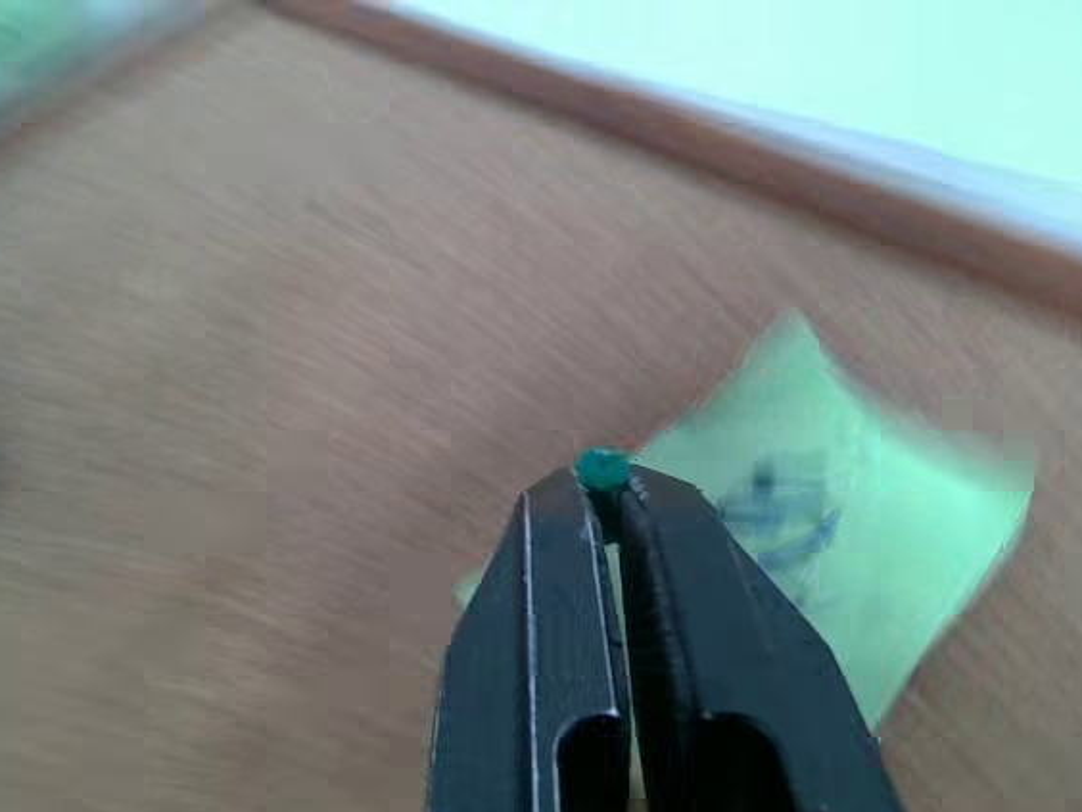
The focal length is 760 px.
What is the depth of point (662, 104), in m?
0.20
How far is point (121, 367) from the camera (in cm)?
17.2
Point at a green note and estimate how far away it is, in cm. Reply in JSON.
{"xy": [881, 519], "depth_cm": 12.0}
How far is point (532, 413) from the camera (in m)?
0.15
